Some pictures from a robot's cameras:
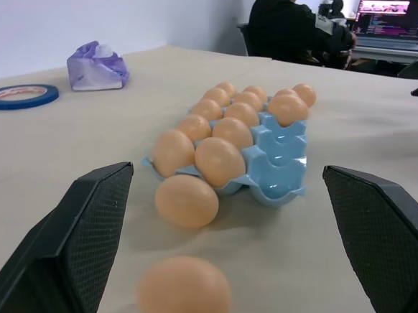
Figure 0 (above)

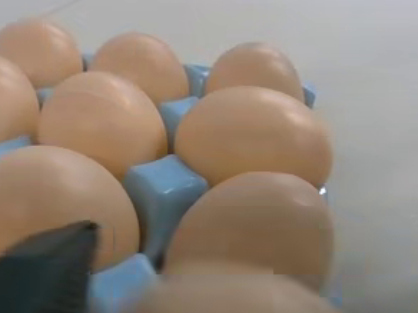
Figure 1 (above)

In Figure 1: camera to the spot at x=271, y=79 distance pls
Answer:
roughly 21.5 centimetres
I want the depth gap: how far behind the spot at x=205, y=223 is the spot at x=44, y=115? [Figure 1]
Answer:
roughly 3.6 centimetres
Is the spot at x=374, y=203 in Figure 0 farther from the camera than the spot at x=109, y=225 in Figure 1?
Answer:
no
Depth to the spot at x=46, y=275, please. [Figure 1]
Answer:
roughly 7.8 centimetres
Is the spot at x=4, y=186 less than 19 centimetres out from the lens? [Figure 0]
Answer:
no
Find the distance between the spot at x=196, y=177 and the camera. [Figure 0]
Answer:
roughly 23.6 centimetres
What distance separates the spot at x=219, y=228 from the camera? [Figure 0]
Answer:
roughly 21.4 centimetres
